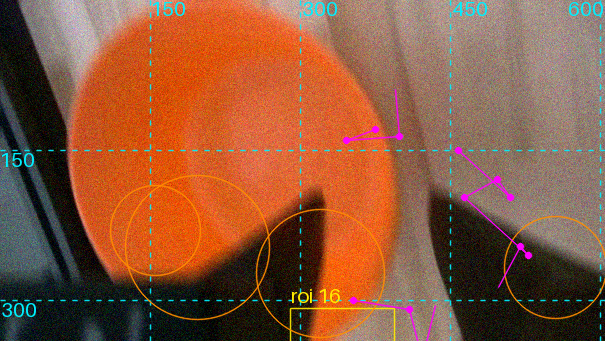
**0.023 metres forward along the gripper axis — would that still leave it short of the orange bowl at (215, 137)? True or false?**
True.

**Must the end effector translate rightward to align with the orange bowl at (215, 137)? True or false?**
False.

